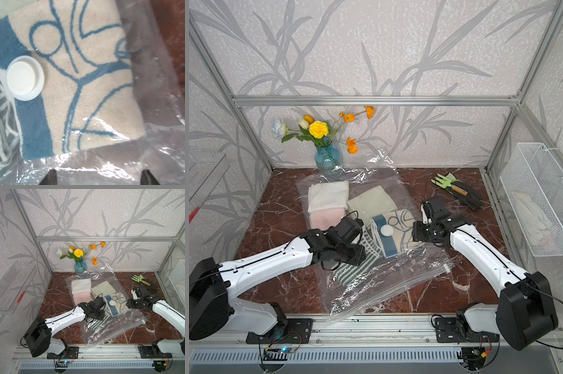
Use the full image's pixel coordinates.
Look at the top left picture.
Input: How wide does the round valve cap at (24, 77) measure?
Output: 4.2 cm.
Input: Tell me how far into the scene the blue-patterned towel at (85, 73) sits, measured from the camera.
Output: 15.7 cm.
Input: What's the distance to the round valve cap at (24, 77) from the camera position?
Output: 15.6 cm.
